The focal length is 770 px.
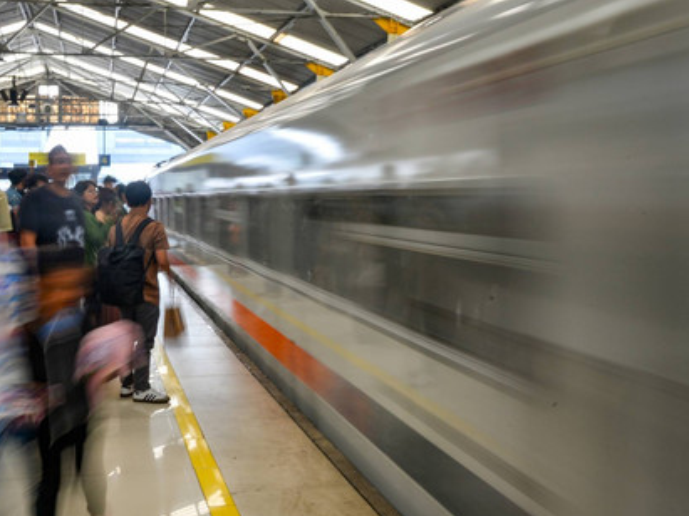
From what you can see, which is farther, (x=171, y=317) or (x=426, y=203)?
(x=171, y=317)

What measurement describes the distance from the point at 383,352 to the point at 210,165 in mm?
6120

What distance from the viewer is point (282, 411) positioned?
18.8ft

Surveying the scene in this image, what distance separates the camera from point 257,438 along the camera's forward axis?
5.07m

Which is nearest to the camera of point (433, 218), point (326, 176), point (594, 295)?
point (594, 295)

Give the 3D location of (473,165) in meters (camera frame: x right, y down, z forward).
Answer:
(0.43, -0.31, 2.63)

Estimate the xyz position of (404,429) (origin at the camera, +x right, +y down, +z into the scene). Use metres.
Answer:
(0.25, 0.72, 3.27)

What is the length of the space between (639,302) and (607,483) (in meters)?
0.45

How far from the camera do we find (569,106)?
2.11 m

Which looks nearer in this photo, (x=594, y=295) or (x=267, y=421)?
(x=594, y=295)

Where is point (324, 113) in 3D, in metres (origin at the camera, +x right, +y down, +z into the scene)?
(-0.12, -0.83, 4.44)

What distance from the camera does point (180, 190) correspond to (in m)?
13.0

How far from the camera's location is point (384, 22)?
1343 cm

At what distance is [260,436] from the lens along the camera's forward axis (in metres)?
5.11

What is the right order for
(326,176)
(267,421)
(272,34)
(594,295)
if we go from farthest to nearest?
1. (272,34)
2. (267,421)
3. (326,176)
4. (594,295)

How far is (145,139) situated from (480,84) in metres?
40.1

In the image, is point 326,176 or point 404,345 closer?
point 404,345

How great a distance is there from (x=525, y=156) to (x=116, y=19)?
64.8ft

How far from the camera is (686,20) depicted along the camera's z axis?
1.76m

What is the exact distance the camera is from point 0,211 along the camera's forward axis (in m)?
4.41

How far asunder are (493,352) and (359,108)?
1713 mm

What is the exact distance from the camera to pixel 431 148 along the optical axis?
297 centimetres

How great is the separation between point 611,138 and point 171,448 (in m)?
3.69
